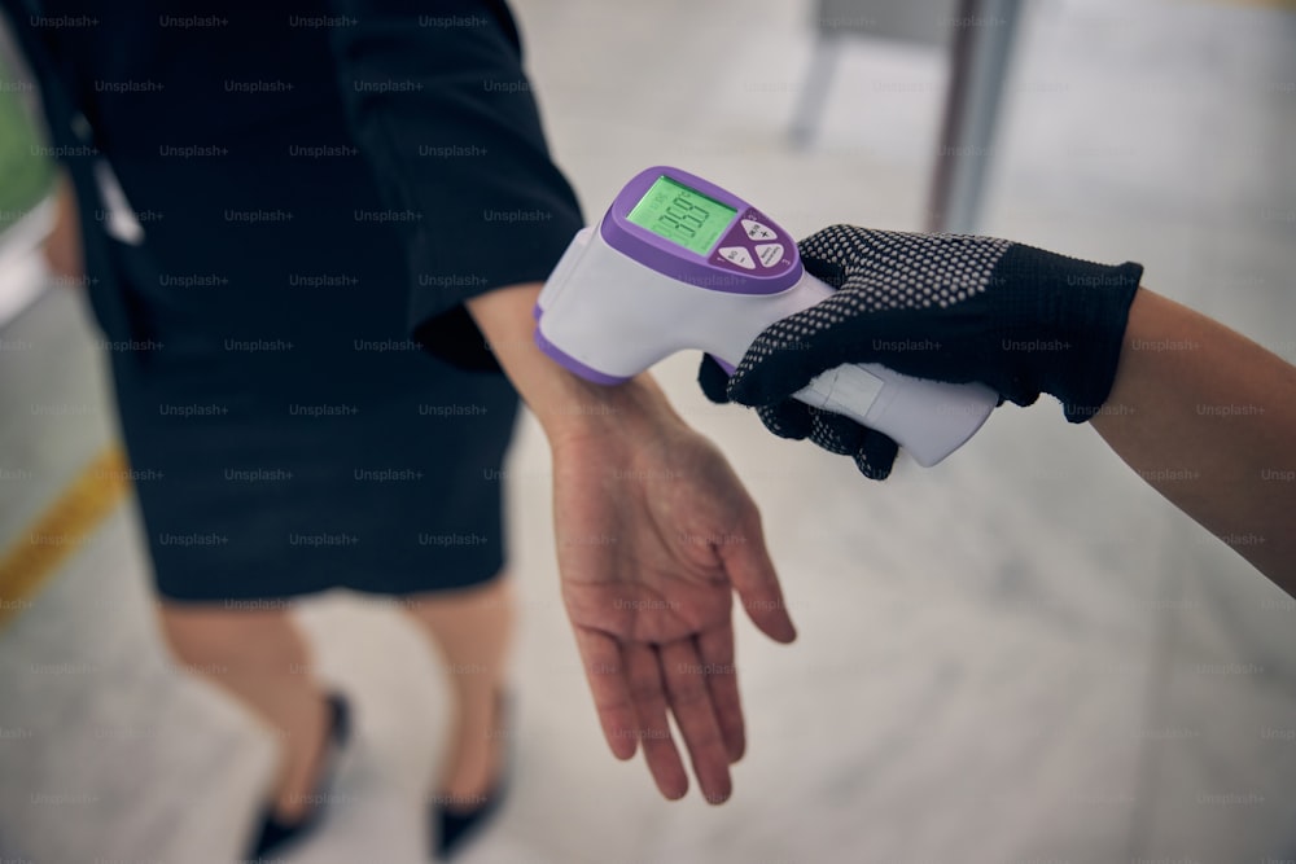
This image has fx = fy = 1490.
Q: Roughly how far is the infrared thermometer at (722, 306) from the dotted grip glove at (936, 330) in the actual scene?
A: Roughly 7.7 cm.
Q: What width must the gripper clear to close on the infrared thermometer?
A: Roughly 7.8 cm.
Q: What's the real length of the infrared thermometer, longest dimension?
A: Maybe 16.0 cm.
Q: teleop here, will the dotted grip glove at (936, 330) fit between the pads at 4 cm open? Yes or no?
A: No.
